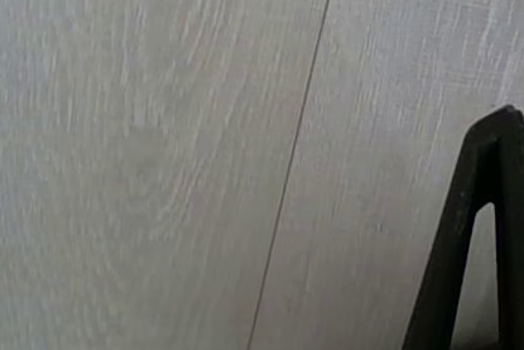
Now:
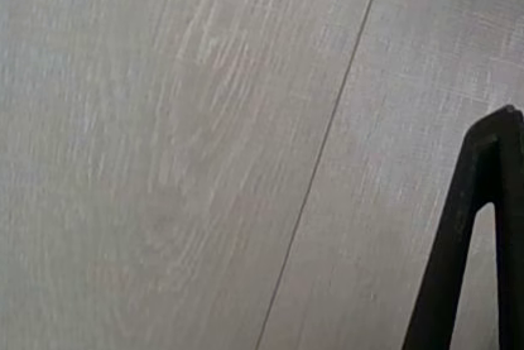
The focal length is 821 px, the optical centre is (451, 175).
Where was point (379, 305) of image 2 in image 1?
[387, 234]
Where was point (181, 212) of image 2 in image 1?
[164, 154]
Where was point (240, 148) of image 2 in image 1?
[221, 80]
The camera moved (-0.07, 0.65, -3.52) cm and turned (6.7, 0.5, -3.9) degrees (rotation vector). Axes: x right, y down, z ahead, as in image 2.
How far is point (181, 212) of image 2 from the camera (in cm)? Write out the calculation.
Same point in image 1: (164, 154)
Lens distortion: small
With the camera's turn undone = (164, 154) rotated by (-6.7, -0.5, 3.9) degrees = (154, 230)
Parallax in x = 154 − 181 = -27 px
Pixels from centre = 154 − 451 = -297 px
Depth = (focal length × move right − pixels from centre × move ahead) ÷ parallax = (821 × (-0.07) − (-297) × (-3.52)) ÷ (-27) = (-57.47 − 1045.44) ÷ (-27) = -1102.91 ÷ (-27) = 40.8 cm
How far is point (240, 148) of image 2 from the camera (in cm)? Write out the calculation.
Same point in image 1: (221, 80)
Lens distortion: small
With the camera's turn undone = (221, 80) rotated by (-6.7, -0.5, 3.9) degrees = (219, 161)
Parallax in x = 219 − 240 = -21 px
Pixels from centre = 219 − 451 = -232 px
Depth = (focal length × move right − pixels from centre × move ahead) ÷ parallax = (821 × (-0.07) − (-232) × (-3.52)) ÷ (-21) = (-57.47 − 816.64) ÷ (-21) = -874.11 ÷ (-21) = 41.6 cm
